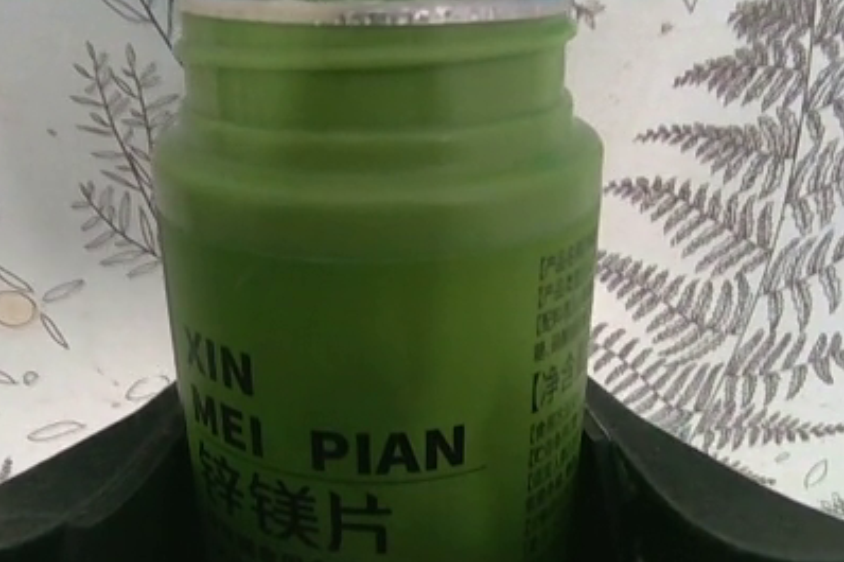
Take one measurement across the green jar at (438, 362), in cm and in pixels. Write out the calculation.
True span ~ 4.4 cm
Edges: (177, 362), (584, 362)
Apparent span = 584 - 177 = 407 px
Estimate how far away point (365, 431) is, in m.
0.079
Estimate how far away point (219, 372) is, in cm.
8.3
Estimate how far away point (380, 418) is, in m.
0.079
